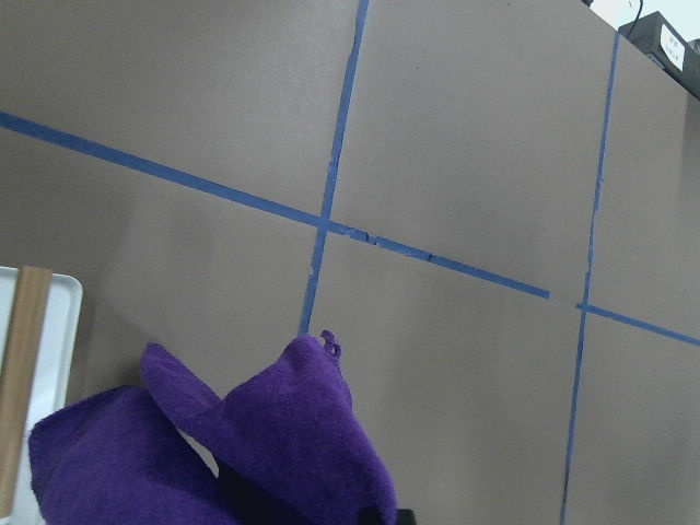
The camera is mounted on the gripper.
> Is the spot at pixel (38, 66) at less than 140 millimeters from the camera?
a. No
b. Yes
a.
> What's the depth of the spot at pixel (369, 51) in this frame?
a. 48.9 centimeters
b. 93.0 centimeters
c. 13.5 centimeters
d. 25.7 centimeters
a.
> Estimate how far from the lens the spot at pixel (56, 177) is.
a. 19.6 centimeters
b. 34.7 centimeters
b.
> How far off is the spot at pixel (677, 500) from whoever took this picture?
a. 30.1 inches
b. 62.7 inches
a.
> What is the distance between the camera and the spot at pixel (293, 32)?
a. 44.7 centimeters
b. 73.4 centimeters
a.
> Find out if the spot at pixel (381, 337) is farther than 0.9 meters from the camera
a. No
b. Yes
a.
